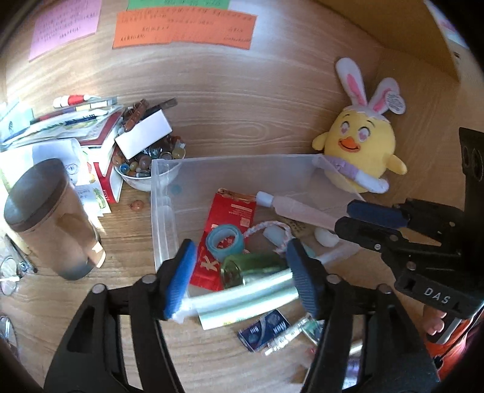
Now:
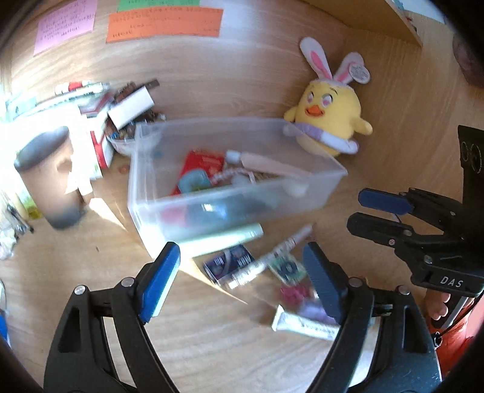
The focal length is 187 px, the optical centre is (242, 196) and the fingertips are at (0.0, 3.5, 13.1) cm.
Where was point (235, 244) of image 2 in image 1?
[270, 310]
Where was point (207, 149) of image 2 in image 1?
[235, 191]
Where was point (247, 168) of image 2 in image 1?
[281, 216]
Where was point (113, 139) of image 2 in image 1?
[123, 173]
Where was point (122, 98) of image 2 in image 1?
[132, 124]
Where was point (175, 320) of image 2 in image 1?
[209, 385]
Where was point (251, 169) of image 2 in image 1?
[284, 217]
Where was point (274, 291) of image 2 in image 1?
[305, 352]
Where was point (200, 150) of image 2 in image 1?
[227, 191]
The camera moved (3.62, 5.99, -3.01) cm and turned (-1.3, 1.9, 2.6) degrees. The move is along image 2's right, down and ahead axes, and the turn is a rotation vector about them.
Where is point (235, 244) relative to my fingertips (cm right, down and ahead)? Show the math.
In image 1: (270, 310)
Lens distortion: too large to triangulate
Depth by eye: about 19.8 cm
Right of the camera = (x - centre x) * depth / focal length = (235 - 242) * 19.8 / 187 = -0.7 cm
Down from the camera = (y - centre y) * depth / focal length = (244 - 196) * 19.8 / 187 = 5.1 cm
From the fingertips = (right, down, depth) - fingertips = (-0.7, 5.1, 19.8) - (0.0, 3.5, 13.1) = (-0.7, 1.6, 6.7) cm
Would the fingertips close on that exact spot? no
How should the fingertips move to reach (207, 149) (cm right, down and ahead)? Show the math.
In image 1: (235, 191)
Lens distortion: small
Without the rotation = (235, 191) rotated by (1.3, -1.9, -2.6) degrees = (228, 187)
Disparity in y = 187 - 149 = 38 px
Pixels from centre = 187 - 196 = -9 px
Depth = (focal length * move down - pixels from centre * move ahead) / disparity = (187 * 5.99 - (-9) * (-3.01)) / 38 = (1120.13 - 27.09) / 38 = 1093.04 / 38 = 28.8 cm
Right of the camera: about -5.6 cm
Down from the camera: about -7.5 cm
From the fingertips = (right, down, depth) - fingertips = (-5.6, -7.5, 28.8) - (0.0, 3.5, 13.1) = (-5.6, -11.0, 15.7) cm
Would the fingertips close on that exact spot? no
